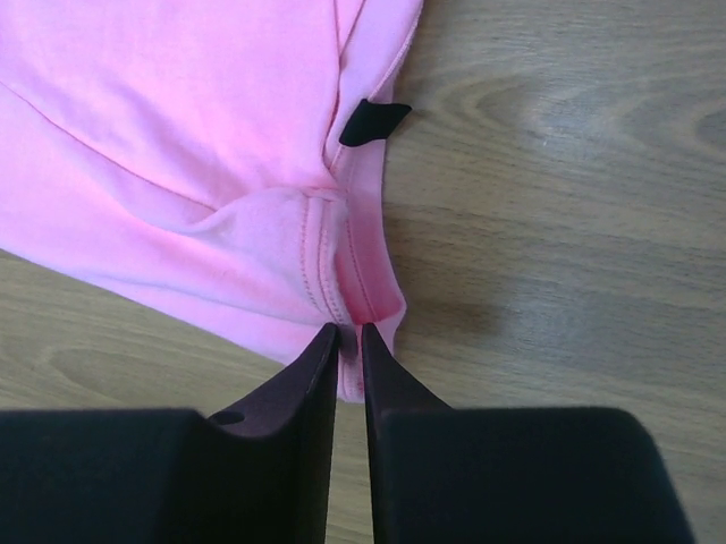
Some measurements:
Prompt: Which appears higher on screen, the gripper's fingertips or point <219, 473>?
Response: The gripper's fingertips

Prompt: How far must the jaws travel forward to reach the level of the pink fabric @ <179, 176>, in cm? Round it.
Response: Roughly 6 centimeters

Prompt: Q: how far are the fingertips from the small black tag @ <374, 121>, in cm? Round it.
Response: Roughly 7 centimeters

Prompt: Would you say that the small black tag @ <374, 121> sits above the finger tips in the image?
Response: Yes

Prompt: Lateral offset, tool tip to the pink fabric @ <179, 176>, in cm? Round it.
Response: 7 centimeters to the left

